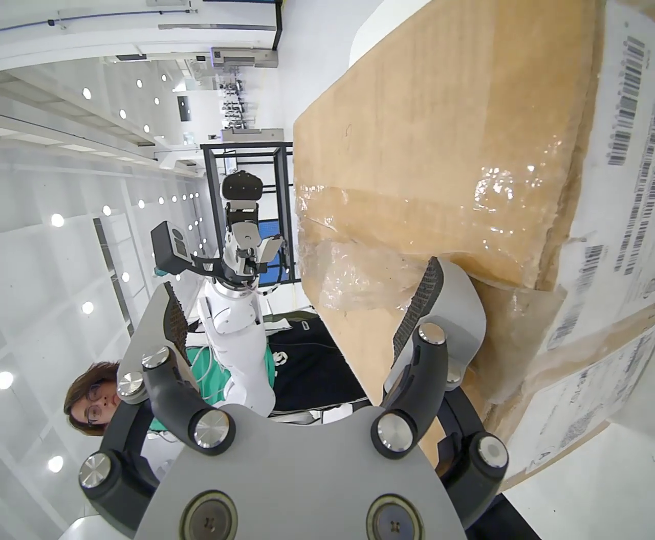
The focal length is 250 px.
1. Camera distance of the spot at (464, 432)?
0.074 m
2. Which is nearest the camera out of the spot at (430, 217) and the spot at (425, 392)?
the spot at (425, 392)
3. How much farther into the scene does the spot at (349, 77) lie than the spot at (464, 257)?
0.058 m
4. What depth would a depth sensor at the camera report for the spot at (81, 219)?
3.735 m
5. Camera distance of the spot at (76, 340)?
3.365 m
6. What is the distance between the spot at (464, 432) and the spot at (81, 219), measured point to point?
5.289 m
